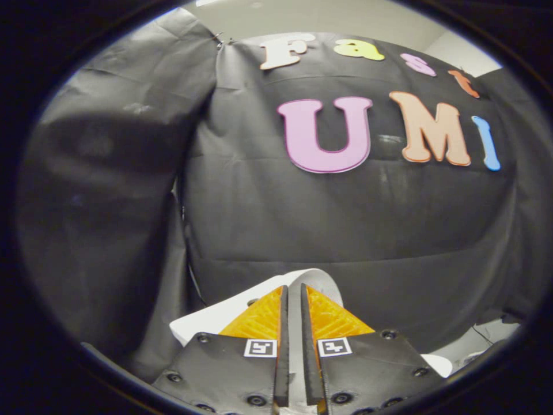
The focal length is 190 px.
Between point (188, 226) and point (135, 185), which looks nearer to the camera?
point (135, 185)

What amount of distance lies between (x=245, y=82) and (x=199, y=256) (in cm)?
77.4

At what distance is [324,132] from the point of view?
53.7 centimetres

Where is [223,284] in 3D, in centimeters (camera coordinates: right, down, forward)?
(-20.0, 31.6, 61.5)

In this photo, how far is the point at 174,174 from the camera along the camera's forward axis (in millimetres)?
514

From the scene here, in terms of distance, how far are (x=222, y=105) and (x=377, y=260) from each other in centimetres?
83.8

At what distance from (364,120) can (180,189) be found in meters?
0.652

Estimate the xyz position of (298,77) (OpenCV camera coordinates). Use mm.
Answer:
(62, -556, 537)

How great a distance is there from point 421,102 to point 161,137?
2.851ft

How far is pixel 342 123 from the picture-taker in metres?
0.519

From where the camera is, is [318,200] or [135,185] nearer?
[135,185]

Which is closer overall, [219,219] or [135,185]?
[135,185]

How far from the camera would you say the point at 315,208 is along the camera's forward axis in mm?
558

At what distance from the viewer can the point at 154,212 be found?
0.423 m

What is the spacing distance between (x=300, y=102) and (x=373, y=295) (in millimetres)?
796

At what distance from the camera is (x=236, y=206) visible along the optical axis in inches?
23.07

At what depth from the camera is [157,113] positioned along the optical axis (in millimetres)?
401

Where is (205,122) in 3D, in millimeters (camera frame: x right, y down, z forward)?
(-274, -365, 607)

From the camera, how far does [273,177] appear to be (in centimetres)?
58.1

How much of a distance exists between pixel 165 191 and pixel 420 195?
77.2 centimetres

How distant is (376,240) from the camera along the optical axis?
1.702ft
